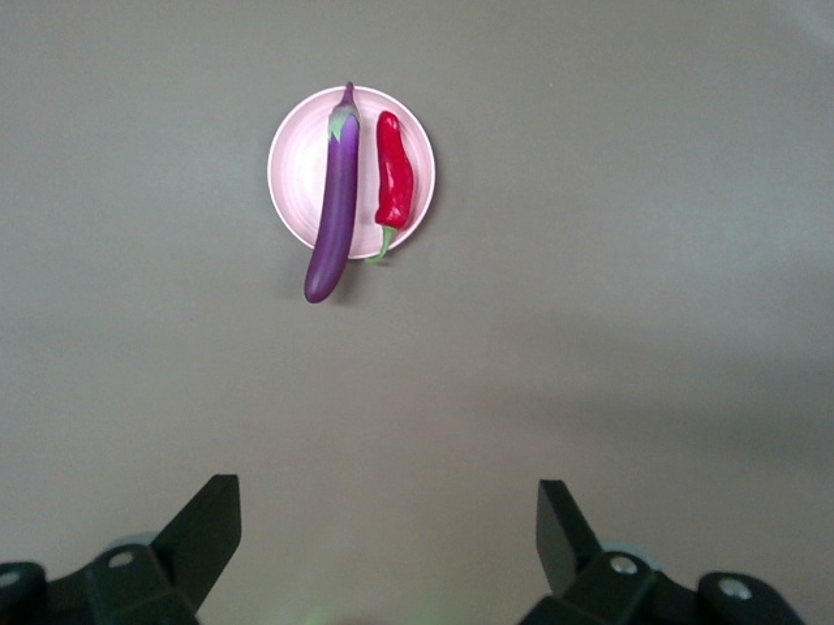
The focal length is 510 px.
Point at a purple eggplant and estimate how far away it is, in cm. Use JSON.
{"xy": [329, 261], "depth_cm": 56.9}
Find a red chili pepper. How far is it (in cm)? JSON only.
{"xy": [395, 168], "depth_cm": 57.5}
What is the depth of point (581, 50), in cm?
58.4
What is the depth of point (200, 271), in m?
0.641
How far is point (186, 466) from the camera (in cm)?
68.0
